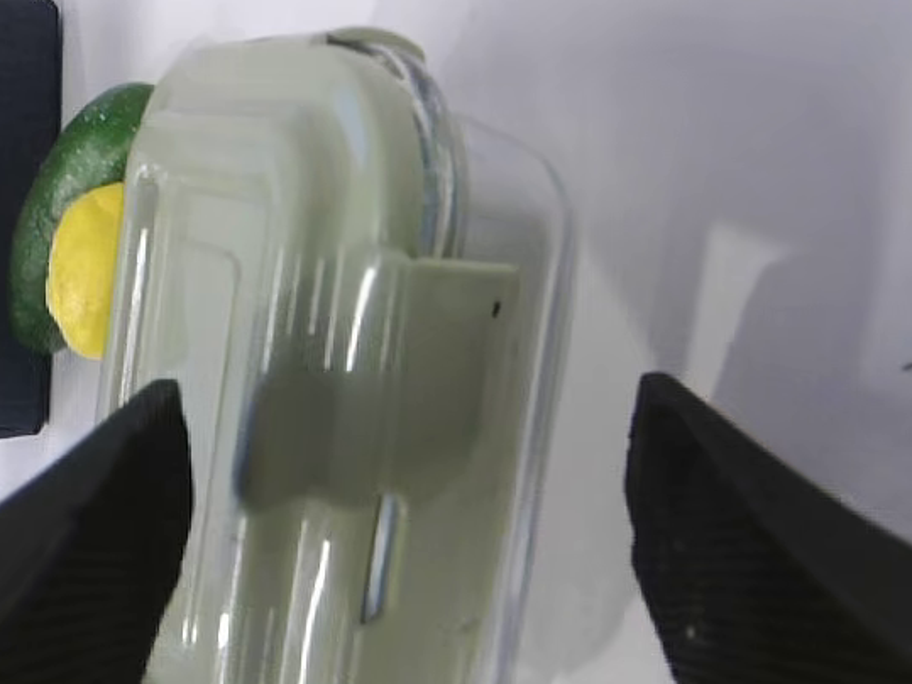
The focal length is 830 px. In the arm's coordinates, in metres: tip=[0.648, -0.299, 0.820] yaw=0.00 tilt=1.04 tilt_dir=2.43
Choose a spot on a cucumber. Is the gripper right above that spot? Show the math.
Cucumber: pixel (90, 153)
Spot straight below the gripper: (403, 433)
Offset right in the picture ~ -0.191 m
Offset up in the picture ~ 0.092 m
Picture right, in the arm's axes = (cos(yaw), sin(yaw)) = (cos(0.00), sin(0.00)) = (1.000, 0.000)
Picture up, in the arm's axes = (-sin(yaw), cos(yaw)) = (0.000, 1.000)
Move = offset right * picture right + offset up * picture up = -0.191 * (1.000, 0.000) + 0.092 * (0.000, 1.000) = (-0.191, 0.092) m
New position = tip + move = (0.648, -0.299) + (-0.191, 0.092) = (0.457, -0.207) m
Length of the move = sqrt((-0.191)**2 + 0.092**2) = 0.212 m
Lined up (within 0.02 m)? 0.212 >= 0.02, so no
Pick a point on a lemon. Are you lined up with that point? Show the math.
Lemon: pixel (87, 237)
Spot straight below the gripper: (403, 433)
Offset right in the picture ~ -0.171 m
Offset up in the picture ~ 0.058 m
Picture right, in the arm's axes = (cos(yaw), sin(yaw)) = (cos(0.00), sin(0.00)) = (1.000, 0.000)
Picture up, in the arm's axes = (-sin(yaw), cos(yaw)) = (0.000, 1.000)
Move = offset right * picture right + offset up * picture up = -0.171 * (1.000, 0.000) + 0.058 * (0.000, 1.000) = (-0.171, 0.058) m
New position = tip + move = (0.648, -0.299) + (-0.171, 0.058) = (0.477, -0.241) m
Length of the move = sqrt((-0.171)**2 + 0.058**2) = 0.181 m
Lined up (within 0.02 m)? 0.181 >= 0.02, so no
